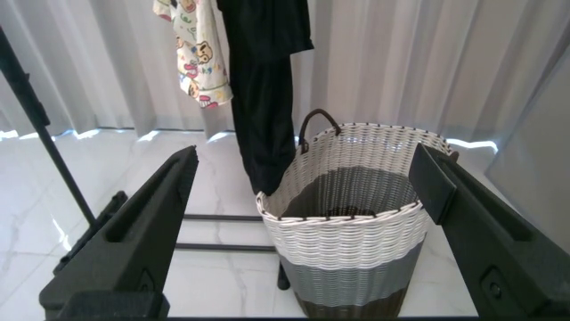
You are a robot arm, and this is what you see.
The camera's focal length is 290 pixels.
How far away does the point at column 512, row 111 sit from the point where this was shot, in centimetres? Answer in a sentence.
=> From the lens, the point at column 512, row 111 is about 143.6 cm away.
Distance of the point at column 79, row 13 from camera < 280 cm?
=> yes
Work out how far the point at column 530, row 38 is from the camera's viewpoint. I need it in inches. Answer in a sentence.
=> The point at column 530, row 38 sits 50.3 in from the camera.
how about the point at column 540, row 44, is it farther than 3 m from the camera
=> no
